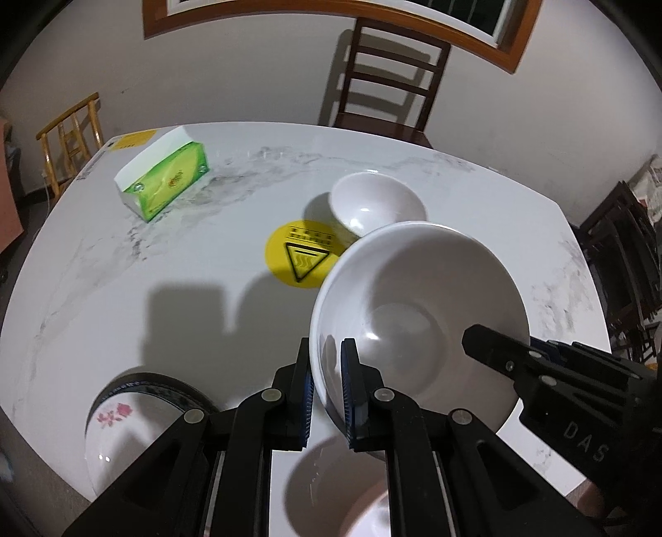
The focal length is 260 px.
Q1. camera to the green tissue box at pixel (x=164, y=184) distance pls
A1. 11 inches

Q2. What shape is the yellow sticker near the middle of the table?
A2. The yellow sticker is round.

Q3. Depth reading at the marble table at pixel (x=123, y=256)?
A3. 10 inches

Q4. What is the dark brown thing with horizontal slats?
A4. A wooden chair

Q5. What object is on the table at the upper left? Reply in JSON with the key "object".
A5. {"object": "tissue box"}

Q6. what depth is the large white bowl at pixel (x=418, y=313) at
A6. 6 inches

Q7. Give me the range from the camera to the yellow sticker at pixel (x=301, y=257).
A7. 12 inches

